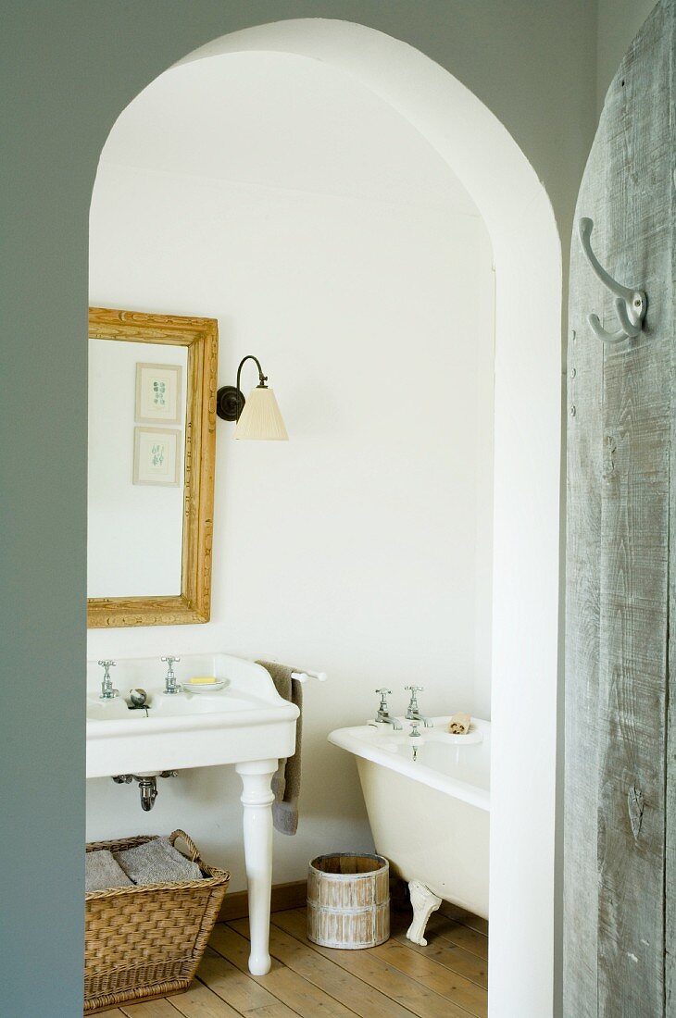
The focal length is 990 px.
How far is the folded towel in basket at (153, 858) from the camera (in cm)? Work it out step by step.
Edge pixels: (120, 868), (194, 860)
Real size ≈ 24.0 cm
Size in the image = √((194 - 120)² + (868 - 860)²) = 74 px
Depth = focal length · real size / size in the image = 990 · 24.0 / 74 = 321.1 cm
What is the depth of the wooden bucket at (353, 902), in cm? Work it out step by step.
Edge pixels: (348, 853), (348, 950)
Real size ≈ 33.6 cm
Size in the image = 950 - 853 = 97 px
Depth = focal length · real size / size in the image = 990 · 33.6 / 97 = 342.9 cm
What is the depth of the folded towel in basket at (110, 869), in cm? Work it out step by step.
Edge pixels: (85, 884), (133, 884)
Real size ≈ 14.9 cm
Size in the image = 133 - 85 = 48 px
Depth = focal length · real size / size in the image = 990 · 14.9 / 48 = 307.3 cm
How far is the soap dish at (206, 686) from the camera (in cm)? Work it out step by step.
Edge pixels: (182, 686), (228, 686)
Real size ≈ 15.8 cm
Size in the image = 228 - 182 = 46 px
Depth = focal length · real size / size in the image = 990 · 15.8 / 46 = 340.0 cm
